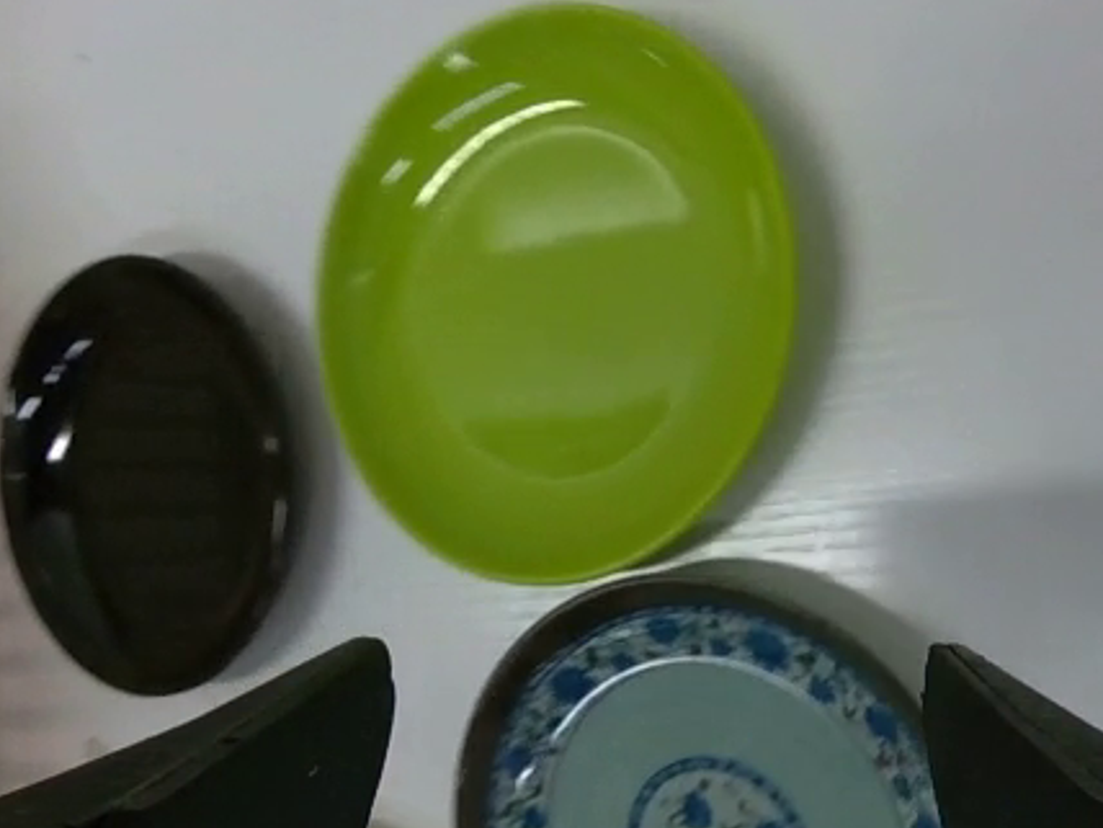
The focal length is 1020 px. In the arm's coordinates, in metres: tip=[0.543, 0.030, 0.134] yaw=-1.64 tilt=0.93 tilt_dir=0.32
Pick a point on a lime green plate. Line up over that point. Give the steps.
Lime green plate: pixel (557, 259)
Spot straight below the gripper: (877, 599)
Error right in the image ≈ -0.088 m
Error up in the image ≈ 0.090 m
Image right, in the arm's axes = (cos(yaw), sin(yaw)) = (cos(-1.64), sin(-1.64)) = (-0.069, -0.998)
Image up, in the arm's axes = (-sin(yaw), cos(yaw)) = (0.998, -0.069)
Move = error right * image right + error up * image up = -0.088 * (-0.069, -0.998) + 0.090 * (0.998, -0.069) = (0.096, 0.082) m
New position = tip + move = (0.543, 0.030) + (0.096, 0.082) = (0.639, 0.112) m
Length of the move = sqrt(0.096^2 + 0.082^2) = 0.126 m
Lined up before moving (within 0.02 m)? 0.126 >= 0.02, so no
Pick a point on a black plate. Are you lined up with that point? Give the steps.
Black plate: pixel (145, 450)
Spot straight below the gripper: (877, 599)
Error right in the image ≈ -0.261 m
Error up in the image ≈ 0.040 m
Image right, in the arm's axes = (cos(yaw), sin(yaw)) = (cos(-1.64), sin(-1.64)) = (-0.069, -0.998)
Image up, in the arm's axes = (-sin(yaw), cos(yaw)) = (0.998, -0.069)
Move = error right * image right + error up * image up = -0.261 * (-0.069, -0.998) + 0.040 * (0.998, -0.069) = (0.058, 0.258) m
New position = tip + move = (0.543, 0.030) + (0.058, 0.258) = (0.601, 0.288) m
Length of the move = sqrt(0.058^2 + 0.258^2) = 0.264 m
Lined up (within 0.02 m)? 0.264 >= 0.02, so no
